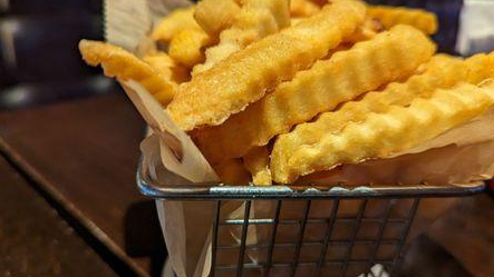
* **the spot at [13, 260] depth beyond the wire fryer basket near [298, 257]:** 38 mm
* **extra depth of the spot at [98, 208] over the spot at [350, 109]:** 75 mm
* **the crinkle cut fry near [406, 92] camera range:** 231 mm
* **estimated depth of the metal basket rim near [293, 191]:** 191 mm
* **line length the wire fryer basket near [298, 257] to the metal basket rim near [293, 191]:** 33 mm
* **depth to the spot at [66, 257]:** 256 mm
